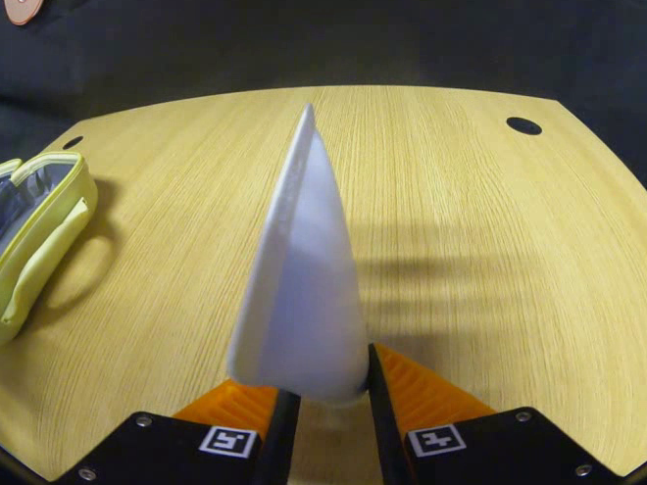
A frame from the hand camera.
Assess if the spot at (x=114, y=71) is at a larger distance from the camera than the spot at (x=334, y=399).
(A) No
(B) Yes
B

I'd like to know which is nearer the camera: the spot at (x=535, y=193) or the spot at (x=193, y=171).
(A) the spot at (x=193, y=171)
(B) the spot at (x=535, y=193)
B

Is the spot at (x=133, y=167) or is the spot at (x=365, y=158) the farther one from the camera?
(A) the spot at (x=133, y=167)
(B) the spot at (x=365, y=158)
A

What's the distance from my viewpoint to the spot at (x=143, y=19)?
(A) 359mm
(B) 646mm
A

